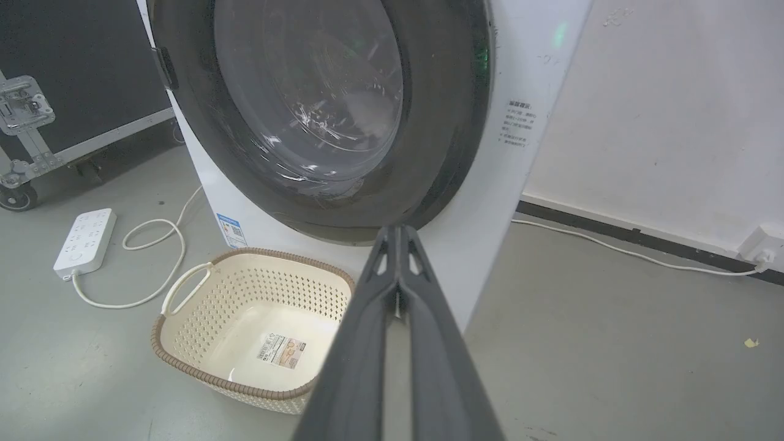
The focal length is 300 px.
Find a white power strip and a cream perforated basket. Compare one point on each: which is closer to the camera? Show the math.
White power strip: pixel (80, 259), depth ≈ 71.1 cm
Cream perforated basket: pixel (246, 334), depth ≈ 60.5 cm
Comparison: 60.5 < 71.1
Closer to the camera: cream perforated basket
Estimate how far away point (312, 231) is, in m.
0.50
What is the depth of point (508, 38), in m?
0.27
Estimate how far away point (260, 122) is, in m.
0.49
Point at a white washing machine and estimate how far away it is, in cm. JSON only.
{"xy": [363, 106], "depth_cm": 41.1}
